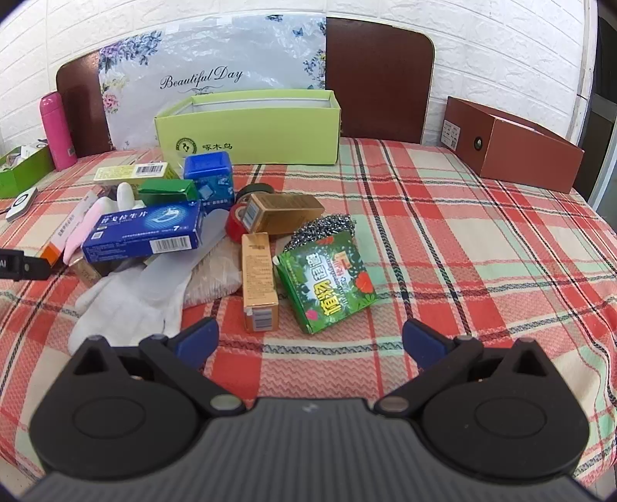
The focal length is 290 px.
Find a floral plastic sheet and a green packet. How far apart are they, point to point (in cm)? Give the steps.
Floral plastic sheet: pixel (146, 72), depth ≈ 42.2 cm
Green packet: pixel (324, 276), depth ≈ 20.4 cm
Offset in the image plane ≈ 50.4 cm
Depth offset = 42.2 - 20.4 = 21.8 cm
Total distance = sqrt(offset in the image plane^2 + depth offset^2) = sqrt(50.4^2 + 21.8^2) = 54.9 cm
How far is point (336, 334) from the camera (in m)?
0.203
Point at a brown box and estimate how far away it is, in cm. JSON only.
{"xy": [504, 147], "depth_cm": 37.5}
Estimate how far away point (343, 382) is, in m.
0.171
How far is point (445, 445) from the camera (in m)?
0.040
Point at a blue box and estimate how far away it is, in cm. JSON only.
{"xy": [170, 227], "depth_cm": 20.8}
